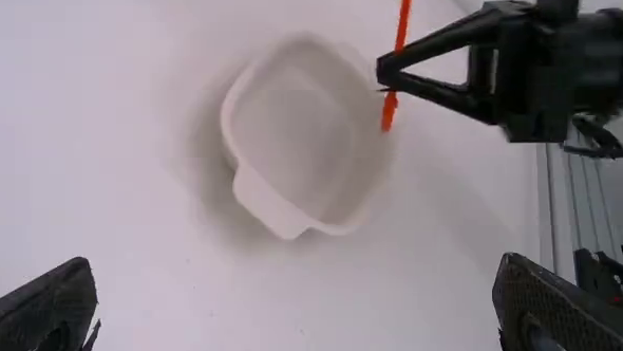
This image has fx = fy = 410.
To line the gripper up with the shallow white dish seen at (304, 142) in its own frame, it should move 0.4in right and 4.1in down.
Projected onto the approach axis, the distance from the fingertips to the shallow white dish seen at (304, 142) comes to 10.4in.
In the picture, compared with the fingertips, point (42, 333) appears lower.
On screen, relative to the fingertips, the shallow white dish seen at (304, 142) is higher.
